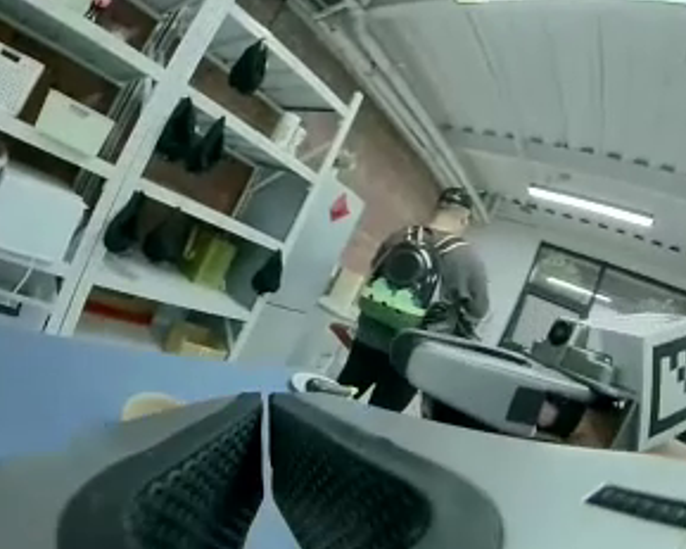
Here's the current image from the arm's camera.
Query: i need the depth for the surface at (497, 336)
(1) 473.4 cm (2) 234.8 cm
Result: (1) 473.4 cm
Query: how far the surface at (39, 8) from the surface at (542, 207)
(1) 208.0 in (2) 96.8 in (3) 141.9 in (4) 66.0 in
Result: (1) 208.0 in
